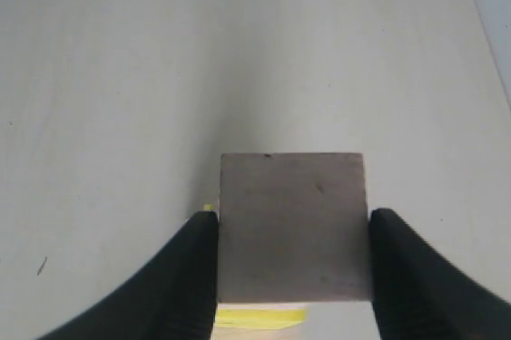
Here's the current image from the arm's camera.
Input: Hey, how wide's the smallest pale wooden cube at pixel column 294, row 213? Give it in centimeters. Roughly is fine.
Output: around 4 cm
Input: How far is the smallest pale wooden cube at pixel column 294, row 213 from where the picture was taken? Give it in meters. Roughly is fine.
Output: around 0.11 m
